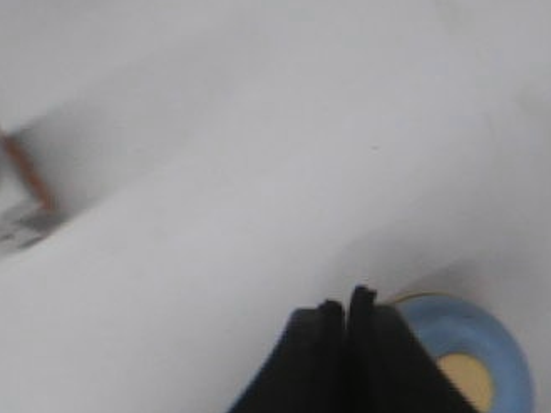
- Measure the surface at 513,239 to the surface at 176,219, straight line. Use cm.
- Close to 11.8 cm.
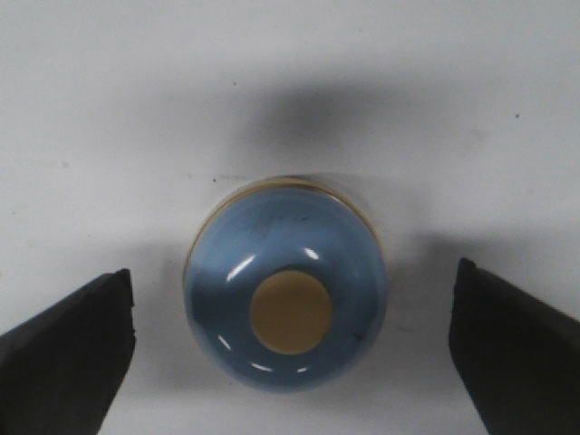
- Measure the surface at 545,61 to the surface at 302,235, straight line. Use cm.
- Close to 10.7 cm.
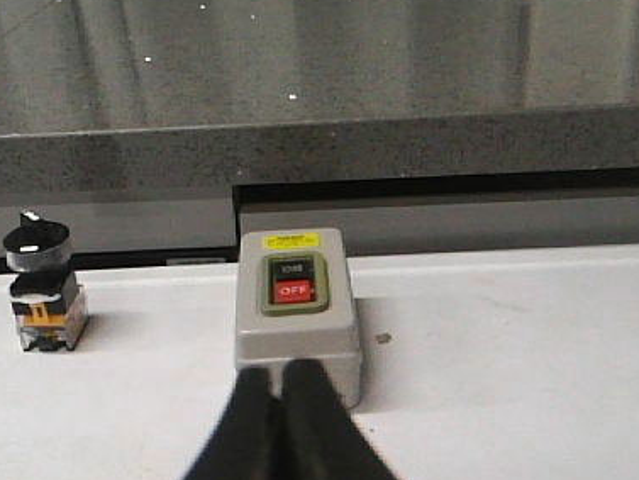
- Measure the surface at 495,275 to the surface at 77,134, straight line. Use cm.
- Close to 26.6 cm.
